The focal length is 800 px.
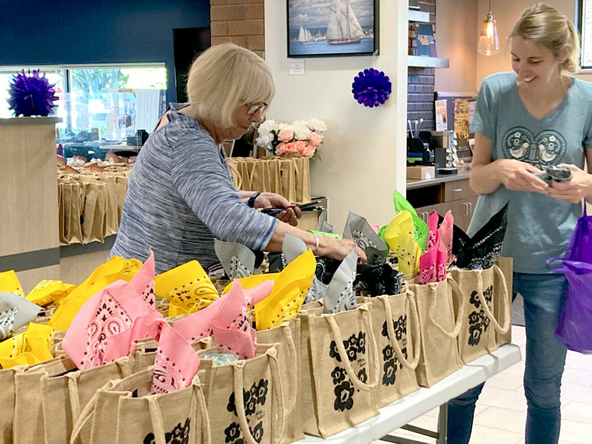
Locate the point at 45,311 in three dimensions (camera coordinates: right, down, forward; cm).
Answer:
(-55, 20, 177)

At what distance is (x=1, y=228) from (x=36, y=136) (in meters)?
0.49

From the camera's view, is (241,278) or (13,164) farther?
(13,164)

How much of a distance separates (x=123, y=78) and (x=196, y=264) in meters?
9.01

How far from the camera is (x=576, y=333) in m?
2.45

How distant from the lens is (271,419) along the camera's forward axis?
1465 mm

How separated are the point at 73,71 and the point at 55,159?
7020 millimetres

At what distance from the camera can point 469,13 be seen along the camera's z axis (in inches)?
333

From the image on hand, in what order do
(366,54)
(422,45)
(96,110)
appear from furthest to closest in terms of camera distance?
1. (96,110)
2. (422,45)
3. (366,54)

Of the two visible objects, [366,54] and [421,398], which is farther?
[366,54]

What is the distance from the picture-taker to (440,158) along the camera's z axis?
719 centimetres

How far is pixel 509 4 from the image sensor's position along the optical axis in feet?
27.1

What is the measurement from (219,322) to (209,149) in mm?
867

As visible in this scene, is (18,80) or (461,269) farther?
(18,80)

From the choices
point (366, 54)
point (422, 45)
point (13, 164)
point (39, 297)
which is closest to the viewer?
point (39, 297)

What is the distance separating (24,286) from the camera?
403cm

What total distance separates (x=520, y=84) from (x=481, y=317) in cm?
87

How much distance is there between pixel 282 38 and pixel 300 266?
4.59 meters

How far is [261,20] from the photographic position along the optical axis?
6.11 m

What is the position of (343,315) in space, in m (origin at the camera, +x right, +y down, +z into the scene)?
(0.10, 0.19, 1.64)

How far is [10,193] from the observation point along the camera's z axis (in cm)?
392

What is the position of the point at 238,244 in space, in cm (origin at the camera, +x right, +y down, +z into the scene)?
(-14, 5, 190)

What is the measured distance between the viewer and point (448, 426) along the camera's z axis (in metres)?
2.72
